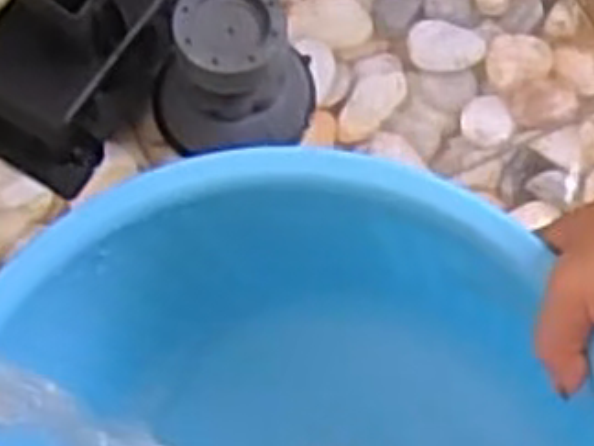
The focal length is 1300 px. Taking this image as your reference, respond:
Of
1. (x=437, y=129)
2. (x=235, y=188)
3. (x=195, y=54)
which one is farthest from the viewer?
(x=437, y=129)

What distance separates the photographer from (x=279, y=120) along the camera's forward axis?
0.816 metres

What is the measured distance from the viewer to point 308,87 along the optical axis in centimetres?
84.9

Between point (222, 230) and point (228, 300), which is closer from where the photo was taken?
point (222, 230)

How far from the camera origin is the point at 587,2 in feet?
2.910

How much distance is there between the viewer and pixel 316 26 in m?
0.866

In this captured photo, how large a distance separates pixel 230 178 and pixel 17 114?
274 millimetres

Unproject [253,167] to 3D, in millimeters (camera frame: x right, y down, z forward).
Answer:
(-19, -24, 574)

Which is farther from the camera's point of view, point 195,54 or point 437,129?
point 437,129

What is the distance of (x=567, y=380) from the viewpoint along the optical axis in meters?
0.522

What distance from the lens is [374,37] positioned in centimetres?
86.9

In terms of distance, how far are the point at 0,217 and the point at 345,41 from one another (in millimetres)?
254

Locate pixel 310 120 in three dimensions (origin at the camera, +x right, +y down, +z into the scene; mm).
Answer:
(9, -66, 841)

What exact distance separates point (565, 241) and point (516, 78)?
35.3 cm

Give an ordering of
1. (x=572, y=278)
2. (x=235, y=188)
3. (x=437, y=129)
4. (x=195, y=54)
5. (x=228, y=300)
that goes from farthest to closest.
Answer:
(x=437, y=129) → (x=195, y=54) → (x=228, y=300) → (x=235, y=188) → (x=572, y=278)

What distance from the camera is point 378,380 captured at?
686 mm

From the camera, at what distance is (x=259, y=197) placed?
0.584m

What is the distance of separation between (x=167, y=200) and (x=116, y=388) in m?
0.152

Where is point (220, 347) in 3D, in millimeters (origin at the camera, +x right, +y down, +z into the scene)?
(-41, 67, 698)

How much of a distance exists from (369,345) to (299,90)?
208 millimetres

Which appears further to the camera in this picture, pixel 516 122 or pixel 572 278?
pixel 516 122

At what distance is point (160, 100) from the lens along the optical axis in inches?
33.38

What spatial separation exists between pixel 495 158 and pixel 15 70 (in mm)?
310
